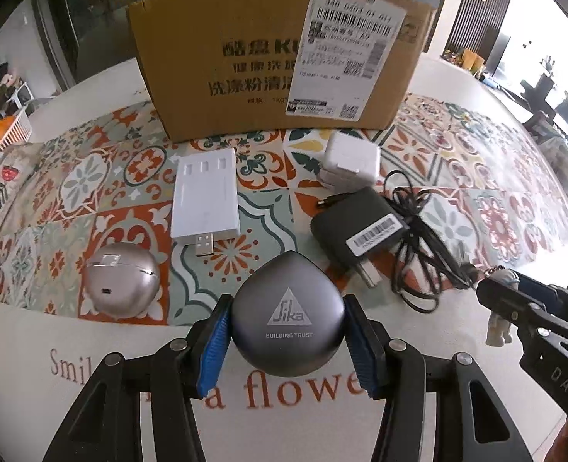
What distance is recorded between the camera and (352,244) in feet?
0.443

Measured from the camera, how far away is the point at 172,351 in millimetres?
71

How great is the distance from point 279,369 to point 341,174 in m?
0.134

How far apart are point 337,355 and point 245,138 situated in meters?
0.200

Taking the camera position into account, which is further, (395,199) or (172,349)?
(395,199)

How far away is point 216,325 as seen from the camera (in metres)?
0.090

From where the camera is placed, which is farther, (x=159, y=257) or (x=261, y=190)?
(x=261, y=190)

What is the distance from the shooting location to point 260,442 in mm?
103

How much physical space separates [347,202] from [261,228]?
63 millimetres

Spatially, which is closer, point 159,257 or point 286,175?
point 159,257

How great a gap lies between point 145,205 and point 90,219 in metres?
0.067

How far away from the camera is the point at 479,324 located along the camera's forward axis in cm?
13.6

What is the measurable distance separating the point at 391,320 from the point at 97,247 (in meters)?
0.240

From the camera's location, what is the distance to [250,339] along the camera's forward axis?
0.301ft

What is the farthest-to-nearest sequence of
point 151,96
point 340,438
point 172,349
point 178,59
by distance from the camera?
point 151,96
point 178,59
point 340,438
point 172,349

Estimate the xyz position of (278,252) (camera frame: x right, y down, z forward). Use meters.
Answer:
(-0.004, 0.014, 0.163)

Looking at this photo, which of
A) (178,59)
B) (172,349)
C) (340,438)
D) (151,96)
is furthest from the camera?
(151,96)

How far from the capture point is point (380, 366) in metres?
0.066

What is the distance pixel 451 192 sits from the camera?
19.6cm

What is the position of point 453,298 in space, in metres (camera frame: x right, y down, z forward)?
(0.134, 0.052, 0.148)

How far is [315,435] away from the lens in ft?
0.349

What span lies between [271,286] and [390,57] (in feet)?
0.644

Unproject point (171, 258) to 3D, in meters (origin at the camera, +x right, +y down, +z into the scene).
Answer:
(-0.082, 0.019, 0.159)
